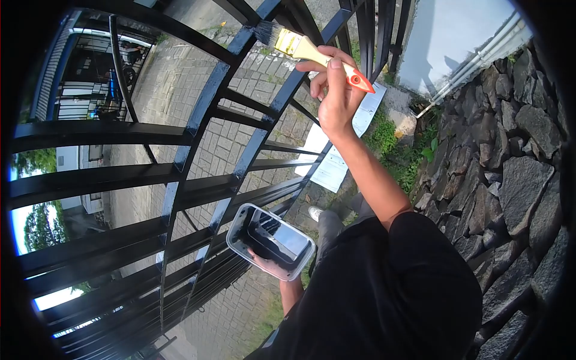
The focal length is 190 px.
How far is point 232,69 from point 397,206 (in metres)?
0.364

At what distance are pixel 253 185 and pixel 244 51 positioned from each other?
4.782 ft

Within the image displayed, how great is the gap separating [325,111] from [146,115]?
3723 millimetres

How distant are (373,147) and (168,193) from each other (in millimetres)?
1289

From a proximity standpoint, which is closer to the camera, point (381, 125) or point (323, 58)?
point (323, 58)

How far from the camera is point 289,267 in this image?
389 millimetres

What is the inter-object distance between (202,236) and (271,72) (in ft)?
5.115

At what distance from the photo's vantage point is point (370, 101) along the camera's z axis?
115.6cm

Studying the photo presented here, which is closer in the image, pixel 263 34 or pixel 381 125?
pixel 263 34

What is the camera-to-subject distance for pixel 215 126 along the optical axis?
1.761m

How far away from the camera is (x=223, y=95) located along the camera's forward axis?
0.245m

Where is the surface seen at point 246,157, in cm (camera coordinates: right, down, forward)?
(-11.6, -6.7, 45.4)

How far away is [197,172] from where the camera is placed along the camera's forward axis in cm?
190.1

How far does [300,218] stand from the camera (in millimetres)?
1508

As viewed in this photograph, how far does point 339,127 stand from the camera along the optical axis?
0.236 m

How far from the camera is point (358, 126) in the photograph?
1.240 meters

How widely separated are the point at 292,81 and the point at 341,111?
24.8 cm

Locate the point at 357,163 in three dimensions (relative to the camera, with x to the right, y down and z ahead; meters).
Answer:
(0.103, -0.033, 0.282)

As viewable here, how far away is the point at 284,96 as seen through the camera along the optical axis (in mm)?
404

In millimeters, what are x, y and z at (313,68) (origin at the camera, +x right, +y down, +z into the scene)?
(27, -147, 201)
